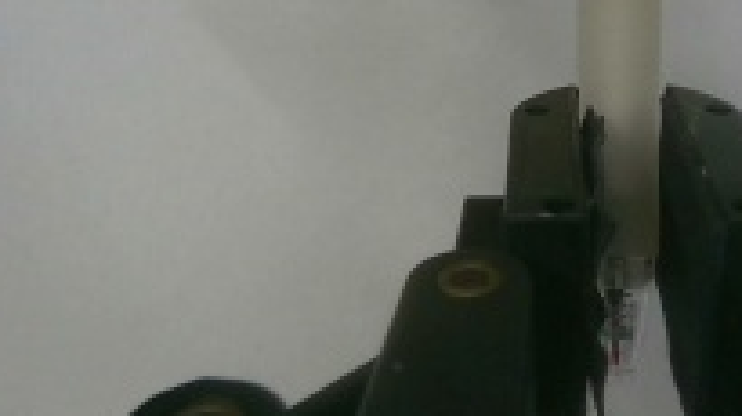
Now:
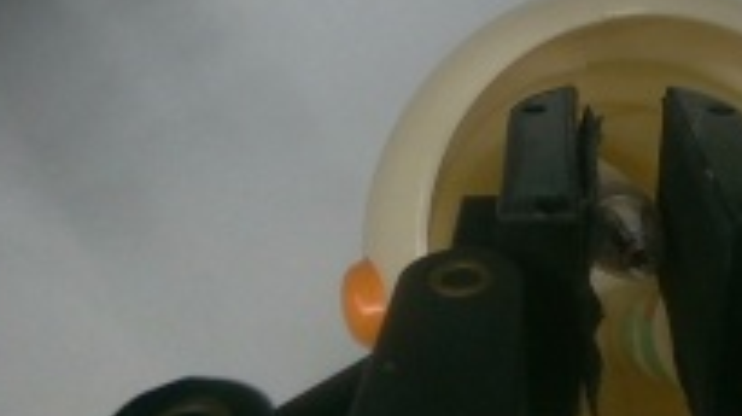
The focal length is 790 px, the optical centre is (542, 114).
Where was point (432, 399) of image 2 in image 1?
on the gripper
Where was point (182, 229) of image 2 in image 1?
out of view
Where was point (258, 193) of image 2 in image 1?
out of view
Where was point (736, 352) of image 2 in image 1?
on the gripper
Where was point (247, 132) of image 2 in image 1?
out of view
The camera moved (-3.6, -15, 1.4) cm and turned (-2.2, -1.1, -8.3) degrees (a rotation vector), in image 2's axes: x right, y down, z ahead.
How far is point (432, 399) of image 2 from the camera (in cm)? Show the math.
Match in image 1: it moves with the camera, so can't triangulate
Estimated depth ≈ 5.8 cm
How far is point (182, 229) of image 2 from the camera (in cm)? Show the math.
Match in image 1: out of view, so can't triangulate
Estimated depth ≈ 22.8 cm
